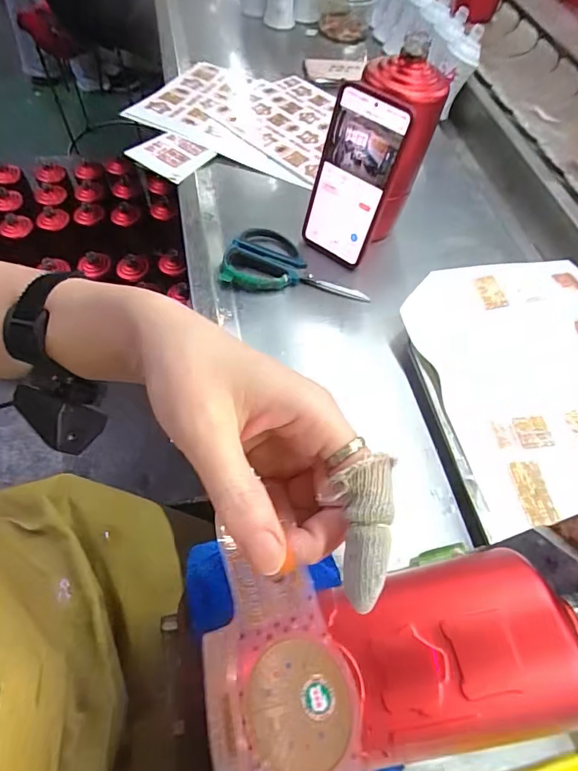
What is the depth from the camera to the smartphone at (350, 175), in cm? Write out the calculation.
Edges: (380, 94), (323, 254)
Physical size parallel to the image plane: about 17.8 cm
Size in pixels = sqrt((380 - 323)^2 + (254 - 94)^2) = 170 px
Focal length: about 440 px
Depth = focal length * physical size / size in pixels = 440 * 17.8 / 170 = 46.1 cm
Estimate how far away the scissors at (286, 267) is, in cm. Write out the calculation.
Edges: (221, 282), (367, 295)
Physical size parallel to the image plane: about 16.6 cm
Size in pixels = sqrt((367 - 221)^2 + (295 - 282)^2) = 147 px
Depth = focal length * physical size / size in pixels = 440 * 16.6 / 147 = 49.7 cm
